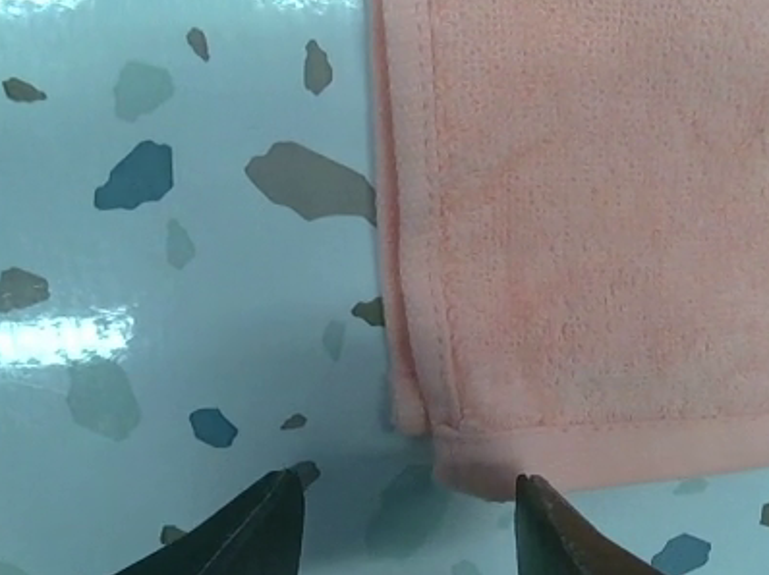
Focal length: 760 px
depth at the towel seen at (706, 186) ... 6in.
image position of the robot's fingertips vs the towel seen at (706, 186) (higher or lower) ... Lower.
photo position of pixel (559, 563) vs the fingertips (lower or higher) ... Lower.
